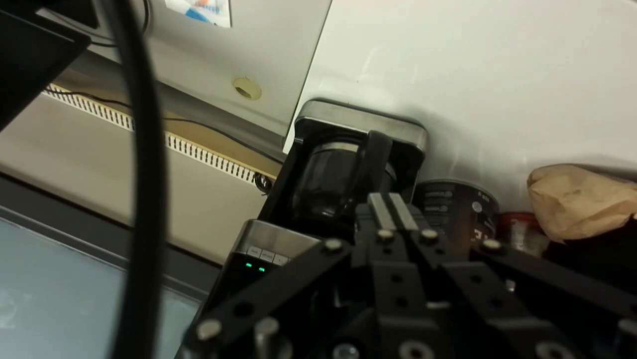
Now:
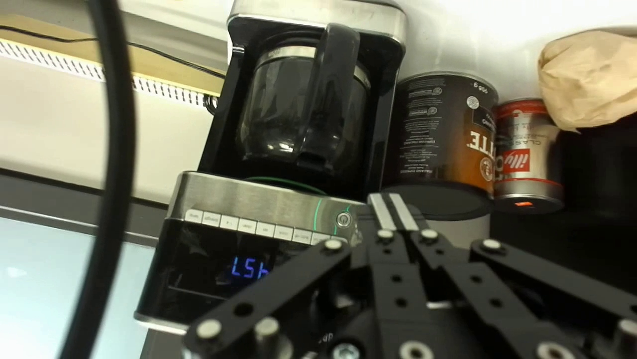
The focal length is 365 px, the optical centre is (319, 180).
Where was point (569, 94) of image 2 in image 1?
[552, 209]
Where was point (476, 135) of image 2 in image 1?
[478, 233]
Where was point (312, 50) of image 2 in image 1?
[356, 146]
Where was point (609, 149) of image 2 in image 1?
[591, 261]
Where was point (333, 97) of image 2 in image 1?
[370, 180]
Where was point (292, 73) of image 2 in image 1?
[339, 161]
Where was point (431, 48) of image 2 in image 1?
[445, 161]
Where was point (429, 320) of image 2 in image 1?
on the gripper
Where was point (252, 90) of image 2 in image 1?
[305, 170]
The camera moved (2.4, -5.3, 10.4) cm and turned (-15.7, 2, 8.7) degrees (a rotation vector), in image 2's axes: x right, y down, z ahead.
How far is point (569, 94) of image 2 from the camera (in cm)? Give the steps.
Same point in image 1: (552, 209)
Lens distortion: small
Corrected for the turn = (552, 209) rotated by (15.7, -2, -8.7) degrees = (535, 73)
Disparity in x = 535 - 569 = -34 px
Pixels from centre = 535 - 319 = 216 px
Depth = (focal length * move right - pixels from centre * move ahead) / disparity = (365 * 2.4 - 216 * 10.4) / (-34) = (876 - 2246.4) / (-34) = -1370.4 / (-34) = 40.3 cm
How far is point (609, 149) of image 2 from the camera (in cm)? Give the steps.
Same point in image 1: (591, 261)
Lens distortion: small
Corrected for the turn = (591, 261) rotated by (15.7, -2, -8.7) degrees = (571, 120)
Disparity in x = 571 - 609 = -38 px
Pixels from centre = 571 - 319 = 252 px
Depth = (focal length * move right - pixels from centre * move ahead) / disparity = (365 * 2.4 - 252 * 10.4) / (-38) = (876 - 2620.8) / (-38) = -1744.8 / (-38) = 45.9 cm
